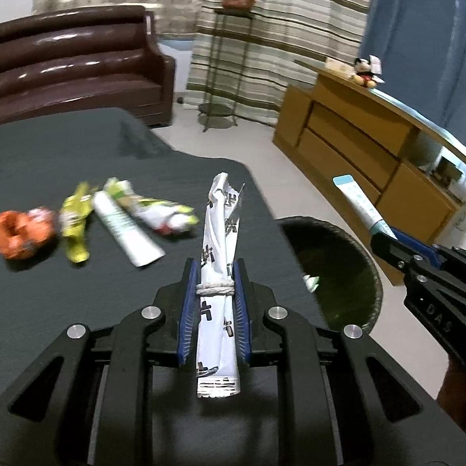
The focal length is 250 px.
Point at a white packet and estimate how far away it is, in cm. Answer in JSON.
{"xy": [128, 232], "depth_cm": 19.6}
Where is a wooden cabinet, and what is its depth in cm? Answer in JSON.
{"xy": [366, 149], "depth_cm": 98.3}
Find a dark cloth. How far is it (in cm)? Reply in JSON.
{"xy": [17, 307], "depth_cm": 12.7}
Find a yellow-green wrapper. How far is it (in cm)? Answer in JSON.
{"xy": [76, 224], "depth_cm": 17.5}
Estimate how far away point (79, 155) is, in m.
0.33
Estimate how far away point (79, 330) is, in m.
0.06
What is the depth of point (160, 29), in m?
1.70
